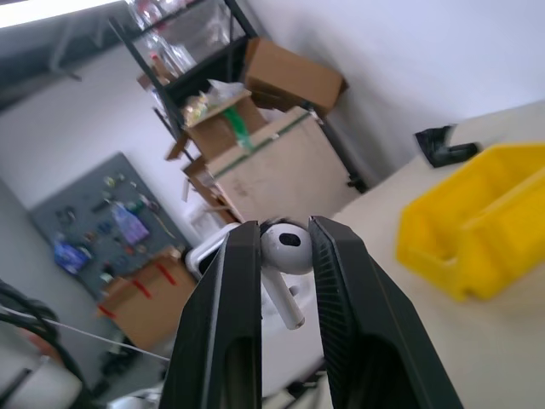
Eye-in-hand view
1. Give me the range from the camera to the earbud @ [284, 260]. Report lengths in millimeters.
Approximately 99 millimeters
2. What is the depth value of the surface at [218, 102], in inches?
Approximately 44.0 inches
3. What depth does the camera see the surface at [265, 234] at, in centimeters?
Approximately 10.3 centimeters
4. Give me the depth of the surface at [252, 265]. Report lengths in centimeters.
Approximately 7.2 centimeters
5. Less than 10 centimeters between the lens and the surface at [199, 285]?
Yes
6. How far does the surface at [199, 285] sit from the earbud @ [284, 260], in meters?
Approximately 0.034 meters
